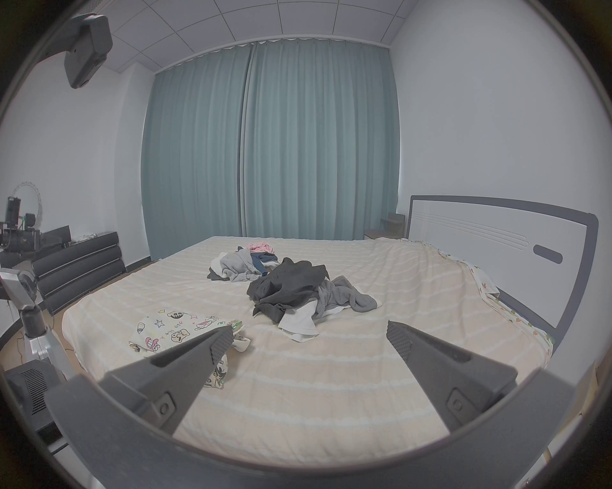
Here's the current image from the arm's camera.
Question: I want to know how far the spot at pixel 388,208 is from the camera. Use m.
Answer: about 1.75 m

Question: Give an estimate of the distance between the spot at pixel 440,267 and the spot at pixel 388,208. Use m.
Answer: about 1.28 m

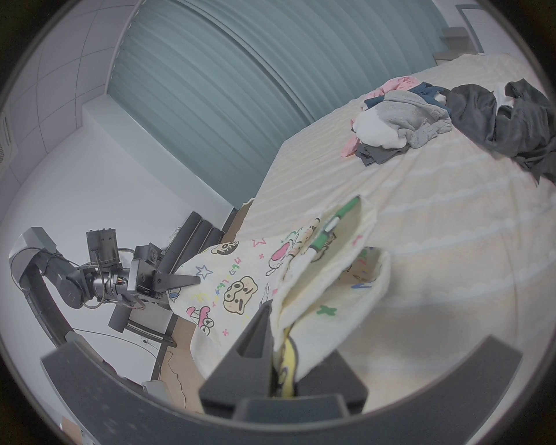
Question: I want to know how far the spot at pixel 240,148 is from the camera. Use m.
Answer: about 1.60 m

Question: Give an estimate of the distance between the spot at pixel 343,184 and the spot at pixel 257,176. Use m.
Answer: about 1.65 m

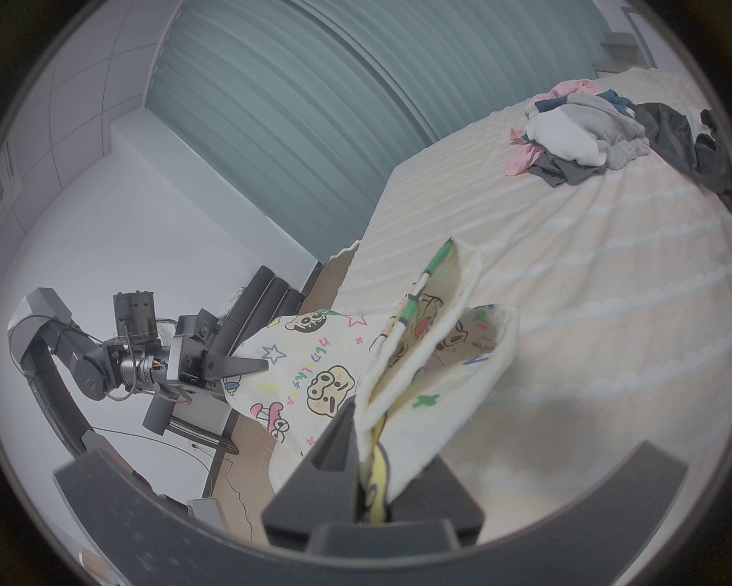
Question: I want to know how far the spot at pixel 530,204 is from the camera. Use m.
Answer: about 0.26 m

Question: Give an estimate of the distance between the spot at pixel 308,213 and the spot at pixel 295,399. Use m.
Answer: about 1.90 m

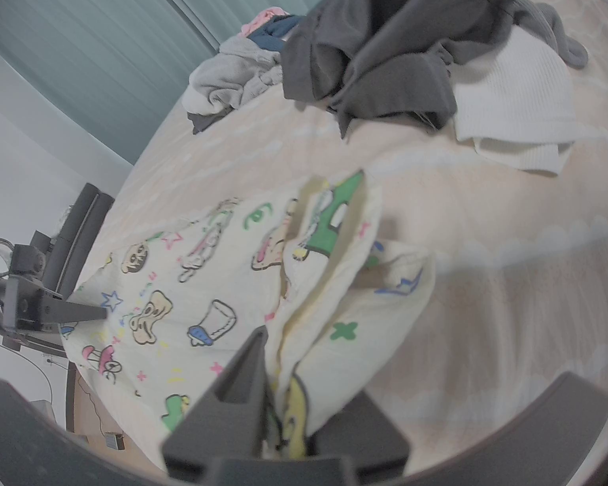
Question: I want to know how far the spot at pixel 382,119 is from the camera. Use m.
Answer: about 0.16 m

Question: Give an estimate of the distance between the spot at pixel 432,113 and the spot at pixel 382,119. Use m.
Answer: about 0.05 m

